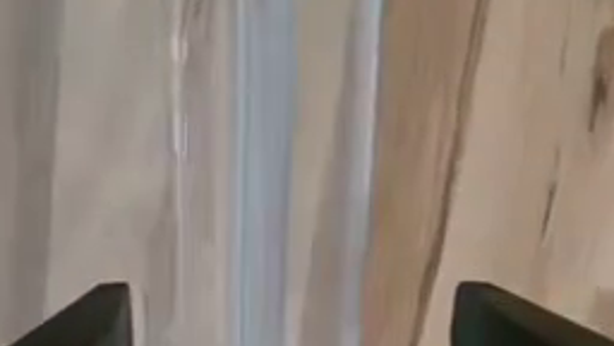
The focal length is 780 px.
Please report the distance between the lens and the surface at (490, 73). (Unit: cm) Round it.
approx. 25 centimetres

If I drew a straight line from the surface at (490, 73) to the surface at (538, 327), how long would it be? (Unit: cm) Round it.
approx. 17 centimetres

Give the 3D distance separating the surface at (118, 42) and the surface at (173, 219). (Unit: cm) Round it.
approx. 6 centimetres

distance camera the surface at (118, 42)
(Unit: cm) Round it.
approx. 24 centimetres

Given the surface at (538, 327) and the surface at (284, 203), return the one closer to the camera.
the surface at (538, 327)

